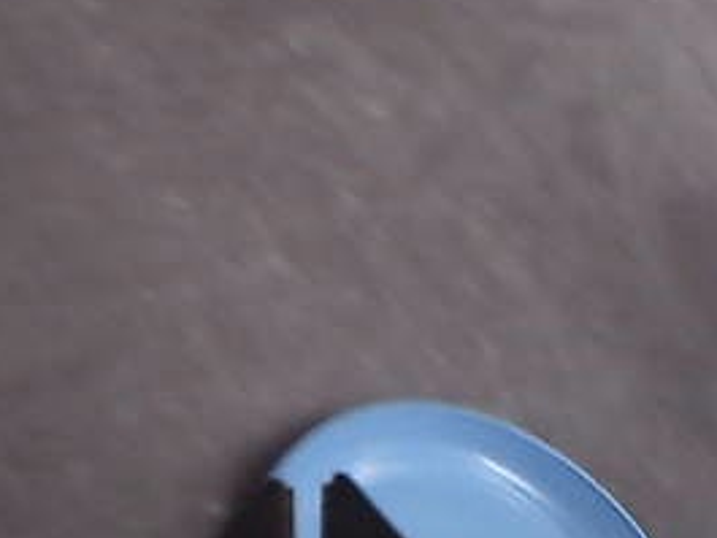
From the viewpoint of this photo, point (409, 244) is 26.3 inches away.
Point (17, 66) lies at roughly 25.3 inches from the camera.
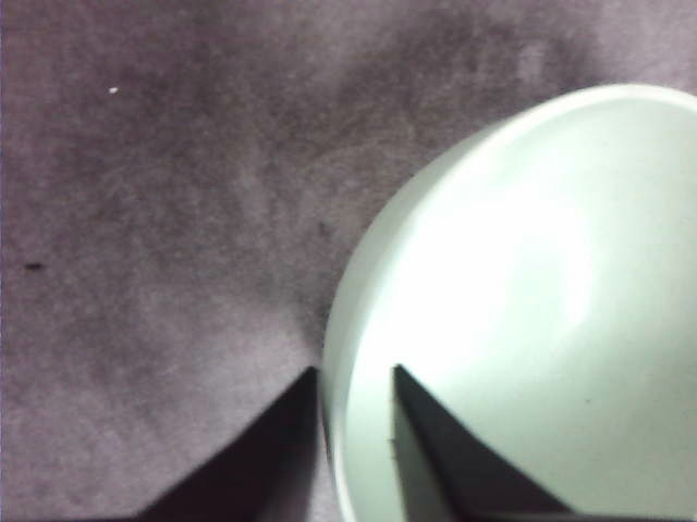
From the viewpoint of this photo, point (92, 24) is 4.6 inches away.
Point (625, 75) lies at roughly 6.7 inches from the camera.
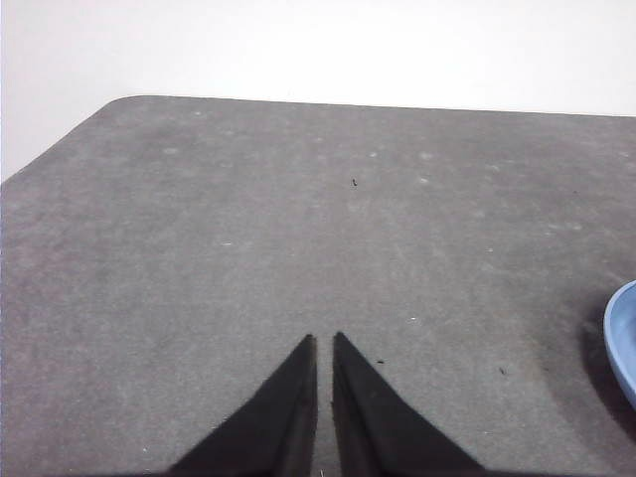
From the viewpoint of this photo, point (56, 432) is 9.0 inches away.
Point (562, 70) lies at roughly 27.6 inches from the camera.
